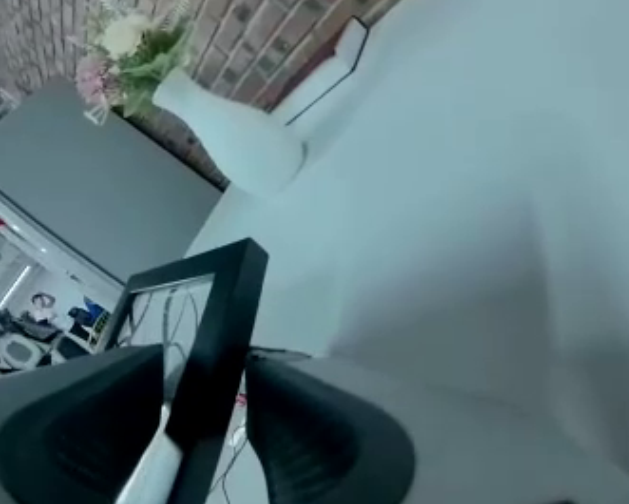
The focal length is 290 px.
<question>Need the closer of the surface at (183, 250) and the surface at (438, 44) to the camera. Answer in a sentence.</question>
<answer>The surface at (438, 44) is in front.</answer>
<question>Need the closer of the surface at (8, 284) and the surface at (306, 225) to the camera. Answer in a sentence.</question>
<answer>The surface at (306, 225) is in front.</answer>
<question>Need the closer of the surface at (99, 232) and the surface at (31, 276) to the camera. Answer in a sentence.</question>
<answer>The surface at (99, 232) is in front.</answer>
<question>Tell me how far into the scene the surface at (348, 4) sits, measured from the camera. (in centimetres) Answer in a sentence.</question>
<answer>I'd say 45.0 cm.</answer>
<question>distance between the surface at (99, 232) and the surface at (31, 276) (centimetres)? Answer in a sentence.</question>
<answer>It comes to 478.3 cm.</answer>
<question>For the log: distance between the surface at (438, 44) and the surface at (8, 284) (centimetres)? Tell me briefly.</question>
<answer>579.3 cm or so.</answer>
